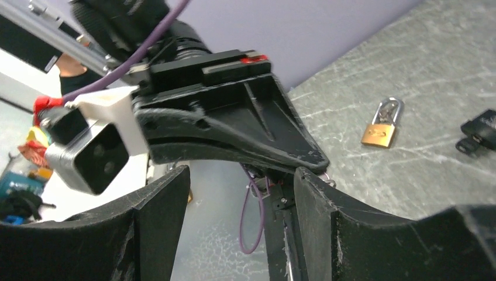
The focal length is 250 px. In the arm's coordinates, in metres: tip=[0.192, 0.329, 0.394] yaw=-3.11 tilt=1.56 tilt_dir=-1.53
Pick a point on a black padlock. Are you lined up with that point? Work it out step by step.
Black padlock: pixel (479, 128)
Where the gripper would land if lowered vertically: (418, 277)
Error right in the picture ≈ 0.165 m
Error up in the picture ≈ 0.182 m
Picture right, in the arm's axes = (cos(yaw), sin(yaw)) = (cos(-3.11), sin(-3.11)) = (-1.000, -0.032)
Picture up, in the arm's axes = (-sin(yaw), cos(yaw)) = (0.032, -1.000)
Move = error right * picture right + error up * picture up = 0.165 * (-1.000, -0.032) + 0.182 * (0.032, -1.000) = (-0.159, -0.187) m
Goal = tip + move = (0.192, 0.329) + (-0.159, -0.187) = (0.033, 0.142) m
Distance to move = sqrt((-0.159)^2 + (-0.187)^2) = 0.245 m
Lined up (within 0.02 m)? 0.245 >= 0.02, so no
